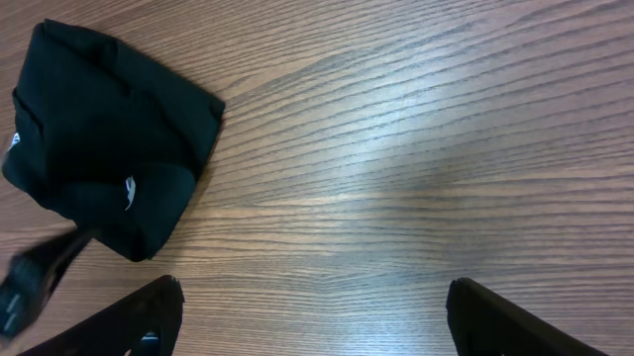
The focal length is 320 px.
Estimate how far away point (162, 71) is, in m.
0.319
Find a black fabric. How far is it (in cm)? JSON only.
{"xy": [117, 122], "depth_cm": 32.1}
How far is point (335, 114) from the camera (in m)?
0.279
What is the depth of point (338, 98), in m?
0.277
